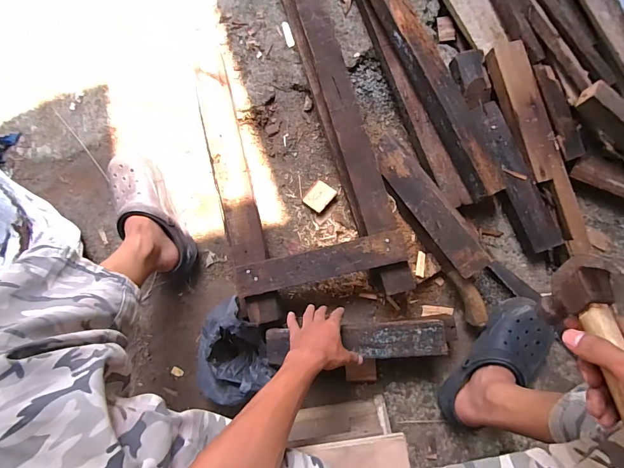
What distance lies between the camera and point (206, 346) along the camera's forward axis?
67.1 cm

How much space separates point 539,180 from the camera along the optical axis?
710 mm

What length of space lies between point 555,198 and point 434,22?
0.463 m

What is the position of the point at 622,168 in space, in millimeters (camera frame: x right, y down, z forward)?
(613, -130, 719)

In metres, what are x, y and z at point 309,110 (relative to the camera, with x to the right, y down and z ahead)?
(-0.005, -0.280, 0.828)

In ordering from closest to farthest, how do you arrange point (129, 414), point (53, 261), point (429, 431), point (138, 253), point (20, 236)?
point (129, 414), point (53, 261), point (138, 253), point (429, 431), point (20, 236)

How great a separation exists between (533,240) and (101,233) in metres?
0.901

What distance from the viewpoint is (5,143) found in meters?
0.833

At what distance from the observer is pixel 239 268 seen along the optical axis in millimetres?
684

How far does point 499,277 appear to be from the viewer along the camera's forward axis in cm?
74.2

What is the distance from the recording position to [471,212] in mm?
760

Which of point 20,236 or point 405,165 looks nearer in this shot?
point 405,165

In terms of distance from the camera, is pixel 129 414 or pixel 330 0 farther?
pixel 330 0

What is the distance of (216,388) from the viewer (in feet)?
2.223

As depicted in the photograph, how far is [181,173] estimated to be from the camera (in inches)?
31.13

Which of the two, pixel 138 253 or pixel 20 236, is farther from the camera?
pixel 20 236

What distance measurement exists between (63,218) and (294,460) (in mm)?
720

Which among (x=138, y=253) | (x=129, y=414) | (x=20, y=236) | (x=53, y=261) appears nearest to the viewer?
(x=129, y=414)

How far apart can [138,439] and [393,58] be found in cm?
76.5

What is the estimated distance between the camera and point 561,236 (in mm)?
710

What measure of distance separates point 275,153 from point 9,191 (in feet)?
1.927

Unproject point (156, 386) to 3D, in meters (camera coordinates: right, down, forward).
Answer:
(-0.339, 0.332, 0.794)

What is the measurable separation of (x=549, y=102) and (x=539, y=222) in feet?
0.769
